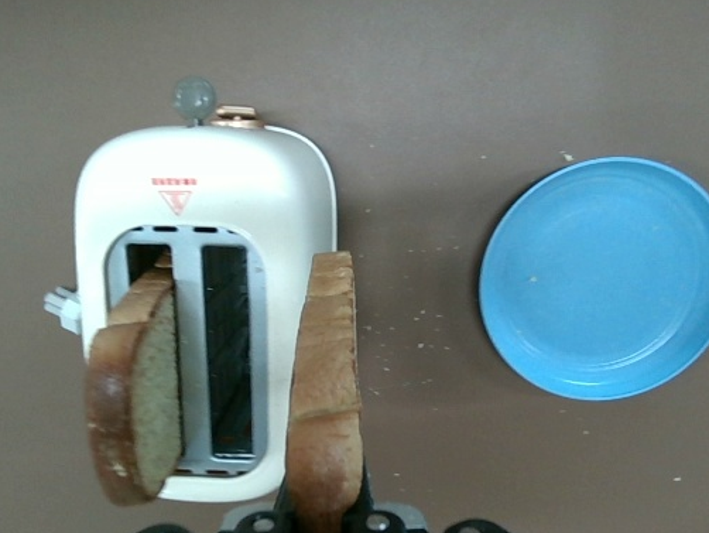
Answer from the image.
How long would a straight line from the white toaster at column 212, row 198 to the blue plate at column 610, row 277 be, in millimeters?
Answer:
About 327mm apart.
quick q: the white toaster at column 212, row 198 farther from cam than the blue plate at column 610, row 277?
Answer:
no
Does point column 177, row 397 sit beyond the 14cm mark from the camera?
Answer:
yes
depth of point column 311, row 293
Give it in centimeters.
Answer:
I'd say 18.0cm.
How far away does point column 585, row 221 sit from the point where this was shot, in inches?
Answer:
17.0in from the camera.
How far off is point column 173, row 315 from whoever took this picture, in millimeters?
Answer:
About 304mm.
